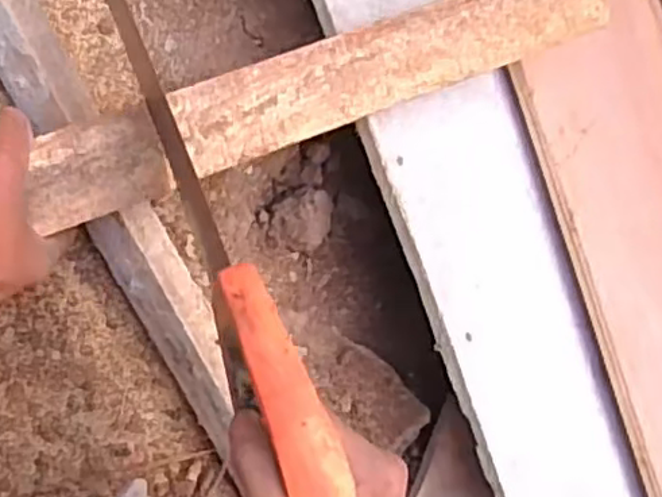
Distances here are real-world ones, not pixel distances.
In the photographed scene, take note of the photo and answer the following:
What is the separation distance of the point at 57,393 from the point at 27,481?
0.204ft

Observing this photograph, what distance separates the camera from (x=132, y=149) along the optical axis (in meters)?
0.466

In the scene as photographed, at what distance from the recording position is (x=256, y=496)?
0.346 meters

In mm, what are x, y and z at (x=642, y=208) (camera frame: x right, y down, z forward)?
(265, -35, 759)

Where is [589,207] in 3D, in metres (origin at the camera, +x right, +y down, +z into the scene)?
(0.204, -0.034, 0.695)

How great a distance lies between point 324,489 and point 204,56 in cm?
36.0

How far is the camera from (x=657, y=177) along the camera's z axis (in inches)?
31.27

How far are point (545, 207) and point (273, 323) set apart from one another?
38.6cm

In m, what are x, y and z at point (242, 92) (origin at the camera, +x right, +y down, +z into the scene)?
(-0.058, -0.099, 0.493)

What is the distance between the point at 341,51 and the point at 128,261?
0.197 meters

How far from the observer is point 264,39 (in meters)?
0.603

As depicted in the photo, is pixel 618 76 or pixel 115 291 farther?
pixel 618 76

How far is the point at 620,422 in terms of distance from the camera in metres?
0.700

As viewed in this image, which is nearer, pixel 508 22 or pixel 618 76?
pixel 508 22

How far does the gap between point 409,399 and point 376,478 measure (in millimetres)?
335

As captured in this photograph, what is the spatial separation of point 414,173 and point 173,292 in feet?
0.652

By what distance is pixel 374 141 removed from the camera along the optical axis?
575mm

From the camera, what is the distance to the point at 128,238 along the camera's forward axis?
50.6 cm

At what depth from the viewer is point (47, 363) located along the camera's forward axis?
0.516 metres

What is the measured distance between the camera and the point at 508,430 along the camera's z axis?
0.620 meters
